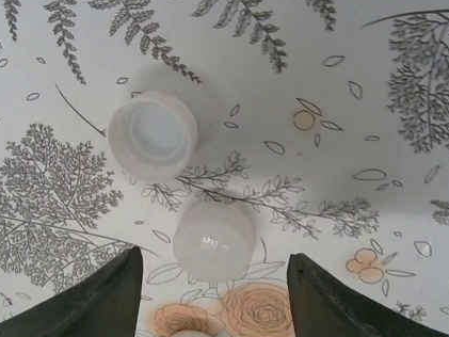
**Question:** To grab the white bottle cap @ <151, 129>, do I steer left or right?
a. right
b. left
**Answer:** b.

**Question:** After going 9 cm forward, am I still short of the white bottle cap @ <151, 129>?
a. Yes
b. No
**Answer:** b.

